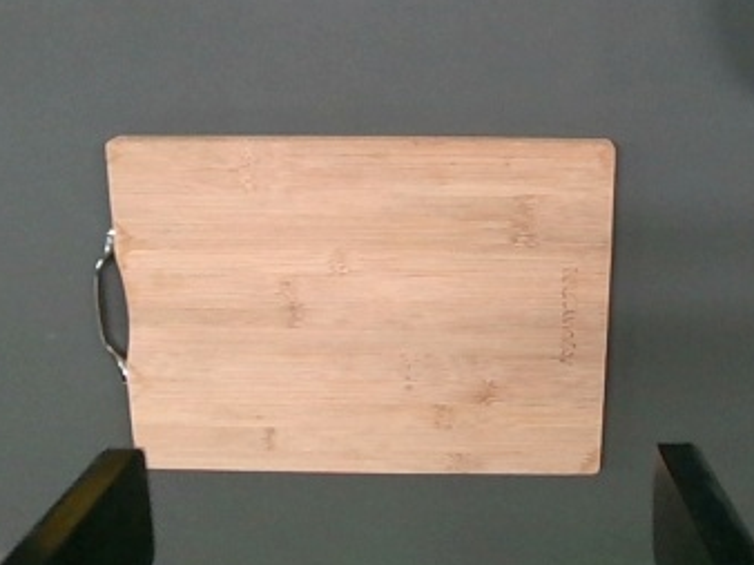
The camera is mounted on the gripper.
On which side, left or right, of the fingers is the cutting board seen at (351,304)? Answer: left
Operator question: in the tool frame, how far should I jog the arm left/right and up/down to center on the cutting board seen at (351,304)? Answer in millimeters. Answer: 64 millimeters to the left, 63 millimeters down
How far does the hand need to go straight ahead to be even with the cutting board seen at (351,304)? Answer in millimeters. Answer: 421 millimeters
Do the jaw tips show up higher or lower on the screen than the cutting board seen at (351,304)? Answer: lower
